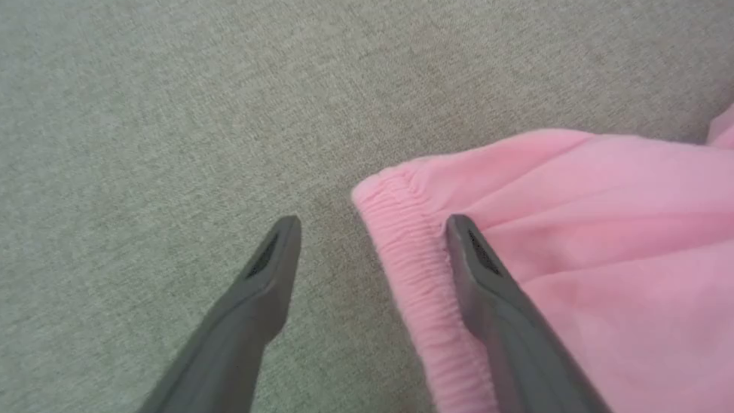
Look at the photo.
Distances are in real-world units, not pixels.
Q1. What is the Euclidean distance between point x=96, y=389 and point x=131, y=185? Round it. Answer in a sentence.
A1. In the real scene, point x=96, y=389 and point x=131, y=185 are separated by 7 centimetres, point to point.

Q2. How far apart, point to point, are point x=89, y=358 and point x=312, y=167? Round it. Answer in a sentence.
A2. Measured point to point, point x=89, y=358 and point x=312, y=167 are 9 centimetres apart.

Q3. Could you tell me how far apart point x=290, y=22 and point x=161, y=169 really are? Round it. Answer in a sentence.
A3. The distance from point x=290, y=22 to point x=161, y=169 is 8 centimetres.

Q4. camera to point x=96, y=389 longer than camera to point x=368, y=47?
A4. No

